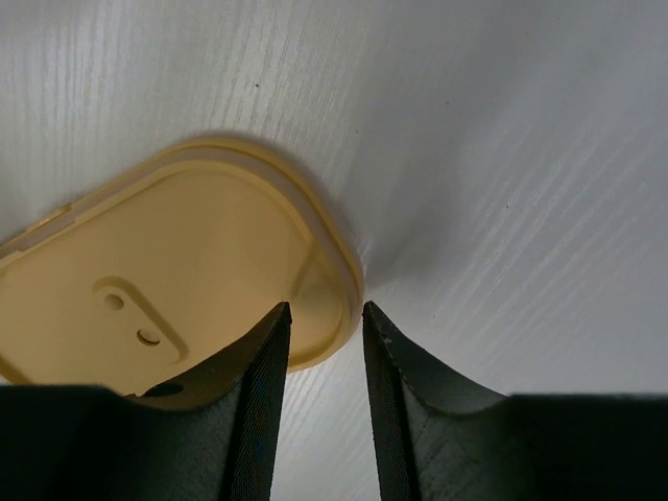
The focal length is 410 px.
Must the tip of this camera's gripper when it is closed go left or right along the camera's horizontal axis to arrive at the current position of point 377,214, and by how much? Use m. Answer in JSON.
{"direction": "right", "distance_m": 0.018}

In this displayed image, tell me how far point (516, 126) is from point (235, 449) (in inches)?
4.39

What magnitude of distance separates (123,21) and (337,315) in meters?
0.12

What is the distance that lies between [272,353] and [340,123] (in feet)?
0.23

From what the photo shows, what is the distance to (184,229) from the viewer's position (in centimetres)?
14.4

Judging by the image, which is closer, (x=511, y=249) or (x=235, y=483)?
(x=235, y=483)

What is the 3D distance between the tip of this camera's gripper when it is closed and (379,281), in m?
0.02

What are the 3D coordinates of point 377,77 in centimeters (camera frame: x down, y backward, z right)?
(-5.0, -11.7, 1.2)

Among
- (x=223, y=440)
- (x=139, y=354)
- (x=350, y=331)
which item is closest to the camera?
(x=223, y=440)

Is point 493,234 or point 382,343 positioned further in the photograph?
point 493,234

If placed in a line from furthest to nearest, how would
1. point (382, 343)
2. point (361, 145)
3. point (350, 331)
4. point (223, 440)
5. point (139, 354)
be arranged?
point (139, 354) → point (350, 331) → point (361, 145) → point (382, 343) → point (223, 440)

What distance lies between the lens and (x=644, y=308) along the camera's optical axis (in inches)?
5.79

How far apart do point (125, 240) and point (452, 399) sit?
0.13 metres

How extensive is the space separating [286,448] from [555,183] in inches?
7.28

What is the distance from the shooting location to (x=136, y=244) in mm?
150

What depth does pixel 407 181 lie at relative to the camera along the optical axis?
0.13 metres

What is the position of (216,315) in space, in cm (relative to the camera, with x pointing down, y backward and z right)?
(2.5, -16.5, -4.7)

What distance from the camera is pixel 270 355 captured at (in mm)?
104

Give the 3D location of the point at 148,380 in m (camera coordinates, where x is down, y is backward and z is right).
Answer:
(0.060, -0.192, -0.088)

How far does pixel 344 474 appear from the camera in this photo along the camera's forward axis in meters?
0.23

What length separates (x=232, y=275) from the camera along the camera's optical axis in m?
0.15

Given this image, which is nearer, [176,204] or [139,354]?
[176,204]

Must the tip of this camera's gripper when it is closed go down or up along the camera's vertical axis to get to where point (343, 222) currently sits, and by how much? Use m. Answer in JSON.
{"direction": "up", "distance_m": 0.031}

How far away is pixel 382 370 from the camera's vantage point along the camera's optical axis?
9.2 cm

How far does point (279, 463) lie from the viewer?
0.757 feet

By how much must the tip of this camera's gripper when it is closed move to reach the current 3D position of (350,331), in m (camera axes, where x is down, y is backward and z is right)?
(0.010, -0.010, 0.010)

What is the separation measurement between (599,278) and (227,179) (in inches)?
5.22
